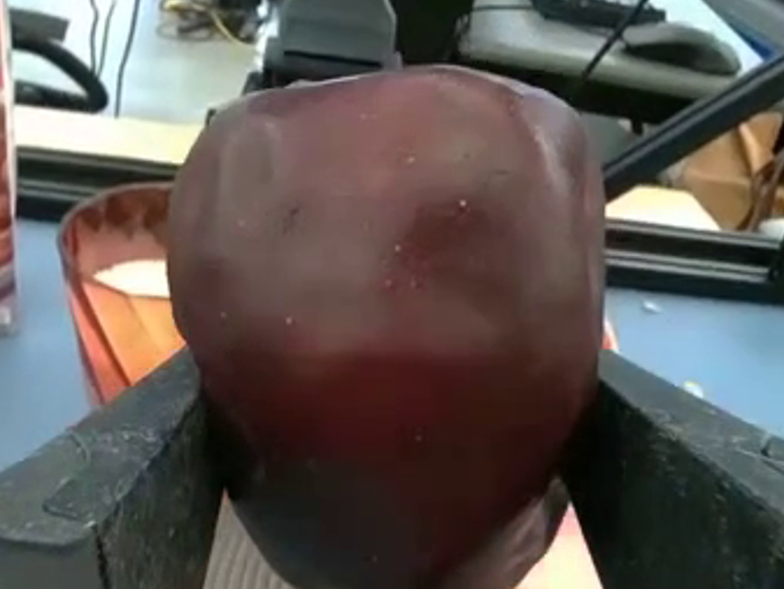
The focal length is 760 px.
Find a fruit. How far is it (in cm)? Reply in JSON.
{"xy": [385, 266], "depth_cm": 8.3}
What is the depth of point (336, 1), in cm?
46.1
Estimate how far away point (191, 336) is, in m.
0.094
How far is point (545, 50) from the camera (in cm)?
76.9
